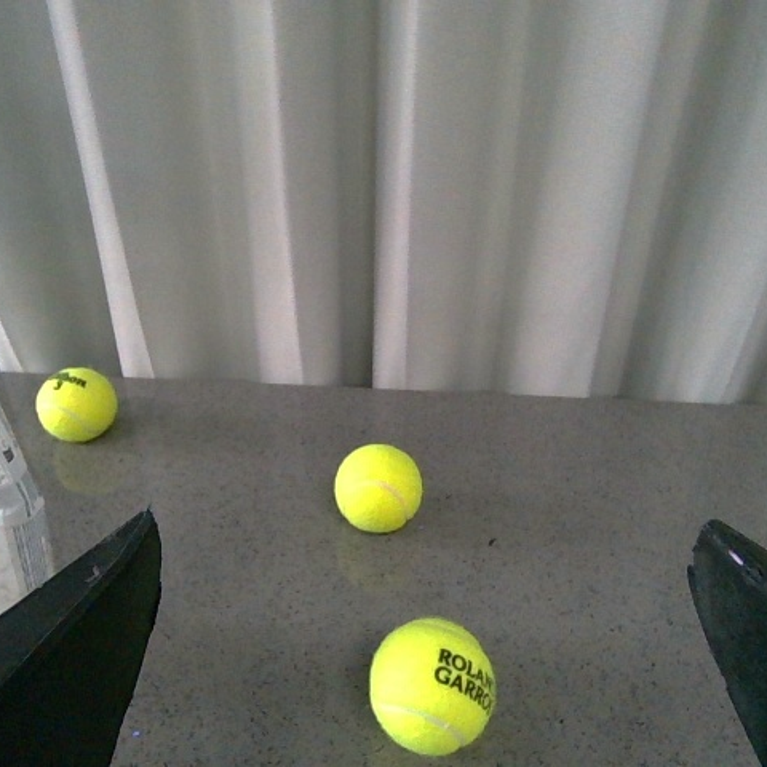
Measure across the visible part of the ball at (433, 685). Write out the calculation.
Real size ~ 6.5 cm
Edges: (375, 715), (488, 658)
Size in pixels = sqrt((488 - 375)**2 + (715 - 658)**2) = 127 px
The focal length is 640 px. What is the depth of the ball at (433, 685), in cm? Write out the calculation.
Depth = focal length * real size / size in pixels = 640 * 6.5 / 127 = 32.8 cm
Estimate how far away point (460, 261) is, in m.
0.643
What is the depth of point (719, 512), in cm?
53.1
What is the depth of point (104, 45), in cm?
53.4
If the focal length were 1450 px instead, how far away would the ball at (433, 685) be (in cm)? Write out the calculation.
Depth = focal length * real size / size in pixels = 1450 * 6.5 / 127 = 74.2 cm
